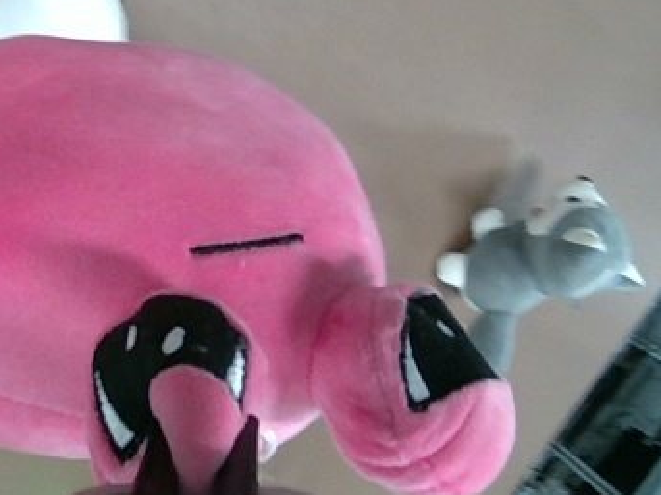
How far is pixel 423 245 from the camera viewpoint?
34.87 inches

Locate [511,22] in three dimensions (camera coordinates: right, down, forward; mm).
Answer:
(192, -242, 808)

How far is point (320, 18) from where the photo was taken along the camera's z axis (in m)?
0.670

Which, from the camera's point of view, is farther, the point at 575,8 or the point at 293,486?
the point at 293,486

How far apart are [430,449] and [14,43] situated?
15.6cm

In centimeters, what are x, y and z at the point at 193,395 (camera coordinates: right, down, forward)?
(-2.7, 2.9, 14.8)

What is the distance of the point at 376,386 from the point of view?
0.602 feet

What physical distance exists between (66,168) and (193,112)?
0.037 metres

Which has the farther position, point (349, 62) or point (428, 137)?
point (428, 137)

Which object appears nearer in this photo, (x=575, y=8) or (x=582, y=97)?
(x=575, y=8)

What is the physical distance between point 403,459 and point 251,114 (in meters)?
0.099

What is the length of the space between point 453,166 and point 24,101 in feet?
2.304

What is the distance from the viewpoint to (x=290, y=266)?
19.3 cm

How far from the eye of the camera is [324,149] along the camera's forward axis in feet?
0.701

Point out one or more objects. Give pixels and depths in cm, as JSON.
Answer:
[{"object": "pink toy", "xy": [74, 216], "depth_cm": 18.1}]

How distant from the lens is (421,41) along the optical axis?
749 mm

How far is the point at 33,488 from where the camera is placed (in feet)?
2.377

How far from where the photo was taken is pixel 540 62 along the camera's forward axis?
861 mm
